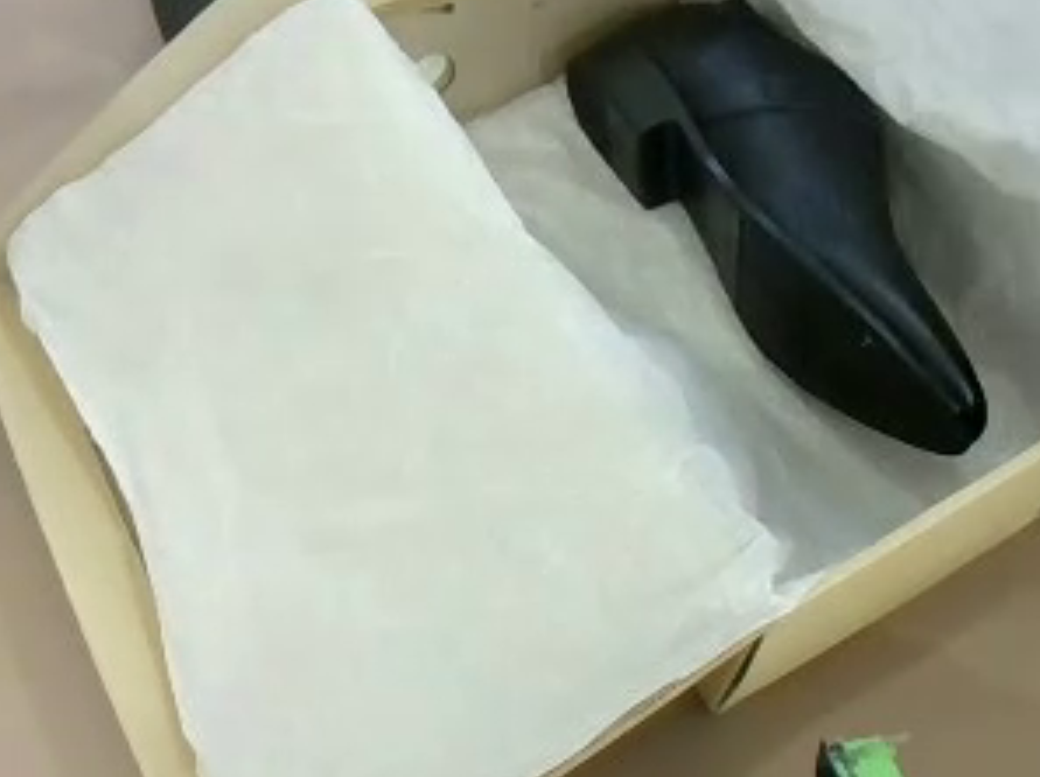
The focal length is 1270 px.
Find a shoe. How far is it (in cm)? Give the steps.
Location: (712, 113)
Edges: (728, 288), (885, 159)
Apparent size = sqrt((885 - 728)**2 + (288 - 159)**2) = 203 px
Physical size ~ 8.7 cm
Distance = focal length * physical size / apparent size = 1270 * 8.7 / 203 = 54.4 cm
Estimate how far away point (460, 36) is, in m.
0.591
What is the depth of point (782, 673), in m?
0.477
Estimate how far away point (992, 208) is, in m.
0.508
